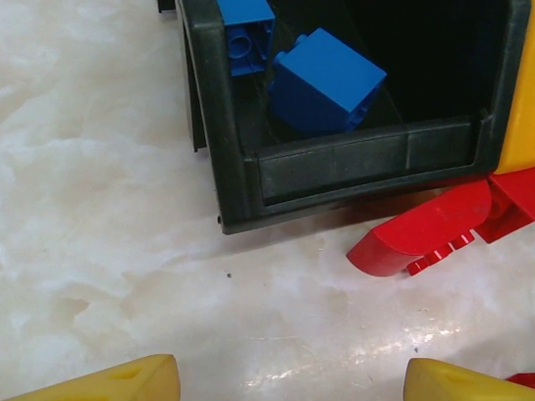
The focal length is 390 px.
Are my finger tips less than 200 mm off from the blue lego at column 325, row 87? Yes.
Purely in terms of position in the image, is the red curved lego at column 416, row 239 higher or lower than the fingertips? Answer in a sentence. In the image, the red curved lego at column 416, row 239 appears higher than the fingertips.
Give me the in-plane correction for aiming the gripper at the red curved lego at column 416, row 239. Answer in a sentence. Pointing the fingers straight at the red curved lego at column 416, row 239 calls for a shift of 49 mm to the right and 3 mm up.
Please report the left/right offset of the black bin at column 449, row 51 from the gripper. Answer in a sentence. The arm's lateral step to align the jaws with the black bin is 67 mm to the right.
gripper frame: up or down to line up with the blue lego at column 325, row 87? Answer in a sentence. In the tool frame, the vertical direction toward the blue lego at column 325, row 87 is up.
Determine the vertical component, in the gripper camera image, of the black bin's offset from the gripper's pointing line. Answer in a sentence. According to the wrist camera, the black bin sits relative to the claw's center line at 71 mm up.
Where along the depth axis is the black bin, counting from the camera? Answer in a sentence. Relative to the camera, the black bin sits at a depth of 165 mm.
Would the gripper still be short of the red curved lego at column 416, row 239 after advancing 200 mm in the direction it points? No.
